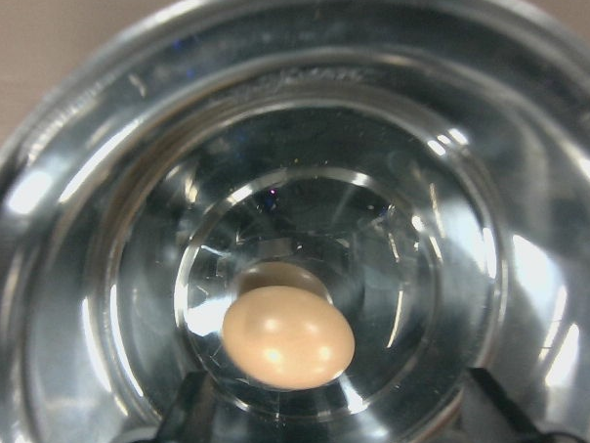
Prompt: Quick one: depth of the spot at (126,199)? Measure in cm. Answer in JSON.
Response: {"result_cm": 17.6}

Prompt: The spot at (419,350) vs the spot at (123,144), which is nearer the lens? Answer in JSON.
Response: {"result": "spot at (123,144)"}

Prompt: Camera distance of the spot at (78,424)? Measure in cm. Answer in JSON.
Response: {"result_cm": 16.2}

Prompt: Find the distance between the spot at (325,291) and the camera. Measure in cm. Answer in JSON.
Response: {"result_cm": 23.1}

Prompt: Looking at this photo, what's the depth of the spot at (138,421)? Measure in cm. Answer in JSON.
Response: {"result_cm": 19.7}

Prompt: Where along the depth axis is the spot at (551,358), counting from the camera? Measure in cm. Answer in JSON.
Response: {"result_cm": 20.0}

